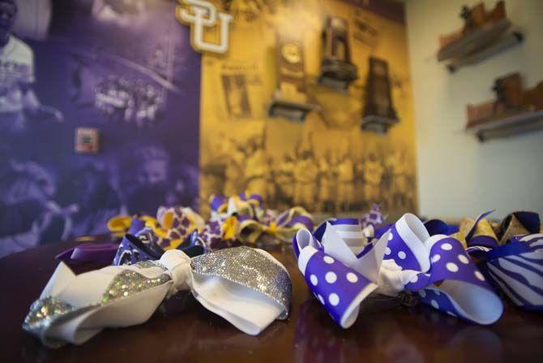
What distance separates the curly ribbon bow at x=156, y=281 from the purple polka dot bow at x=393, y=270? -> 0.146 m
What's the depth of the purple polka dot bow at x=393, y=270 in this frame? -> 0.184 m
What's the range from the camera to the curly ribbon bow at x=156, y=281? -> 0.171 m
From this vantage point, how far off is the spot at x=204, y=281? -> 0.188 m
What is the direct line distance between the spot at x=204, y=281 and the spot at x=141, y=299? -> 0.040 m
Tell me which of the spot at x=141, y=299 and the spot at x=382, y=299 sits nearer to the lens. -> the spot at x=141, y=299
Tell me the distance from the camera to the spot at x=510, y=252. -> 0.180 m
